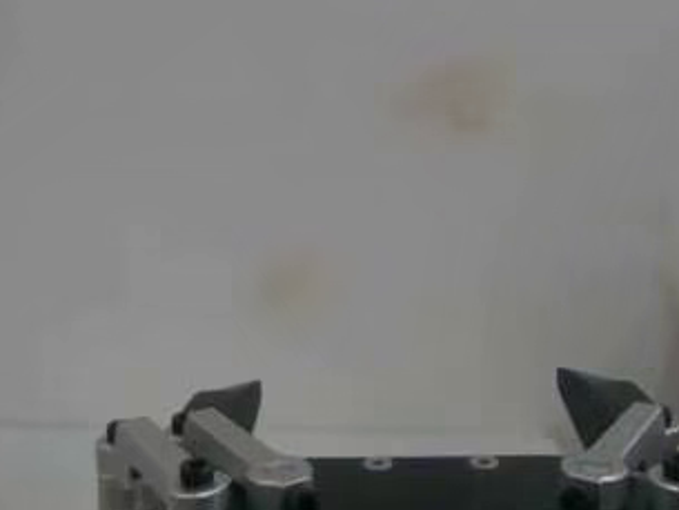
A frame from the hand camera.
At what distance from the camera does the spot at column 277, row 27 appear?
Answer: 64.4 centimeters
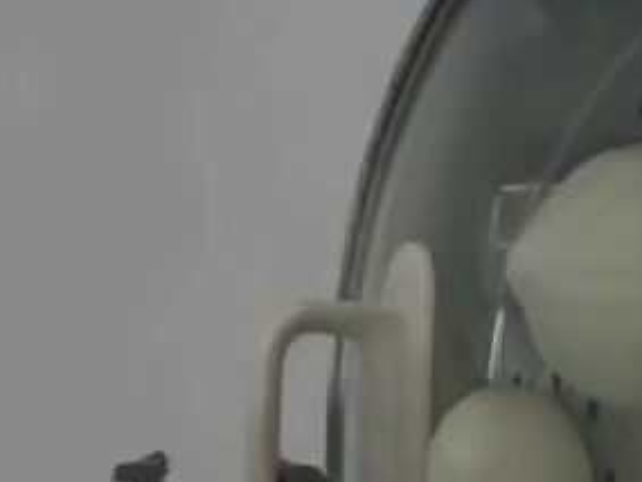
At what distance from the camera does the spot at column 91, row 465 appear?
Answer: 45.3 centimeters
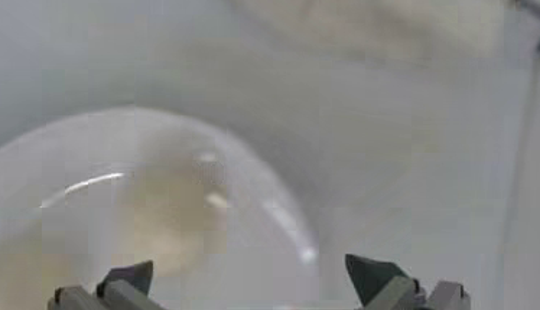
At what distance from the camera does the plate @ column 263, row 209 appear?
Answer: 39.2 centimeters
